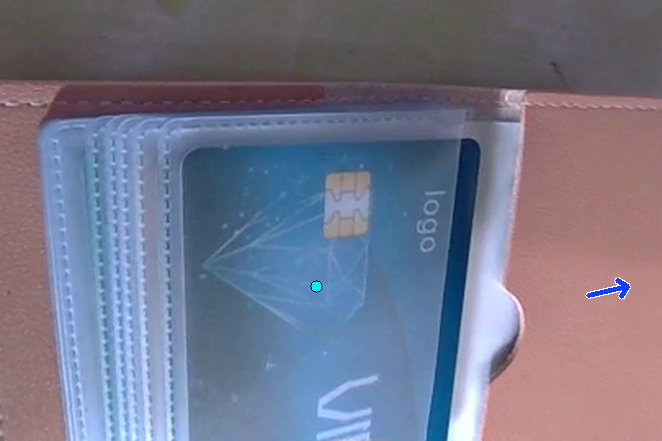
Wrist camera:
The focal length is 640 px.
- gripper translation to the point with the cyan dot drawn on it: Left by 7mm, up by 11mm, forward by 23mm
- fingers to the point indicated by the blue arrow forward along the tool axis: 58mm
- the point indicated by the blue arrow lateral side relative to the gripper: Right
